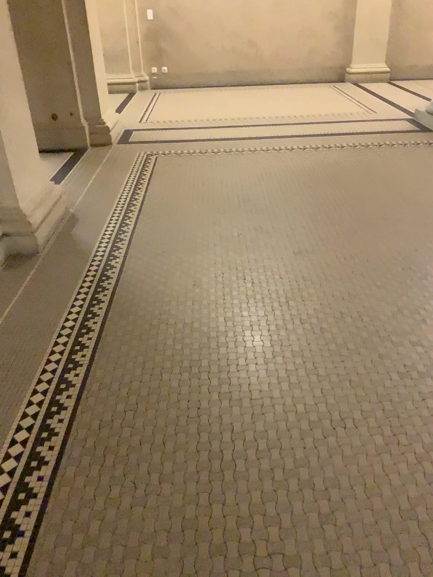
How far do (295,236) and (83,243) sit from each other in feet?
4.40

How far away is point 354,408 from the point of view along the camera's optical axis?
174 cm

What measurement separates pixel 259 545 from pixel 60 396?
0.93 metres

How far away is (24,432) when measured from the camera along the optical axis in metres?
1.69

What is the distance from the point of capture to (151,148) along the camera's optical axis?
4.93 meters

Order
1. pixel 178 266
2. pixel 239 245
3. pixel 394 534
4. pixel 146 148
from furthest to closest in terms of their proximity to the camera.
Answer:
1. pixel 146 148
2. pixel 239 245
3. pixel 178 266
4. pixel 394 534

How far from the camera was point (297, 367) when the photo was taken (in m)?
1.94

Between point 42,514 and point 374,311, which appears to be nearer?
point 42,514

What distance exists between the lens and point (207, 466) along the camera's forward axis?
5.04ft

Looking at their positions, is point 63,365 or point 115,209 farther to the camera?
point 115,209

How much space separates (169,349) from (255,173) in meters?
2.43

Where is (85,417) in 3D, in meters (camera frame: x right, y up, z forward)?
(-0.47, -0.49, 1.74)

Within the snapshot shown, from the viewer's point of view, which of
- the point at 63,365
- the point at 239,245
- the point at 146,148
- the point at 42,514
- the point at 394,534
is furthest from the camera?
the point at 146,148

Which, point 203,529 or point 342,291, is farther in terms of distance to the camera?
point 342,291

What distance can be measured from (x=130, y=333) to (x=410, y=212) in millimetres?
2162

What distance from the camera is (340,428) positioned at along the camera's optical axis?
1655 mm

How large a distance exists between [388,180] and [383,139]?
133 cm

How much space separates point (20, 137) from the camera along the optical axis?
111 inches

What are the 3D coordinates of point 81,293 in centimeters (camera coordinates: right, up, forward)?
(-71, -6, 250)

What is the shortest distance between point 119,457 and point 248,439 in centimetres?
43

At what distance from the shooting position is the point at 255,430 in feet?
5.45

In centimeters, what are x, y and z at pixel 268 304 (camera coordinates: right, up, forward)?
(26, -11, 235)

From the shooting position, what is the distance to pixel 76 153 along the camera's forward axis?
4961 mm
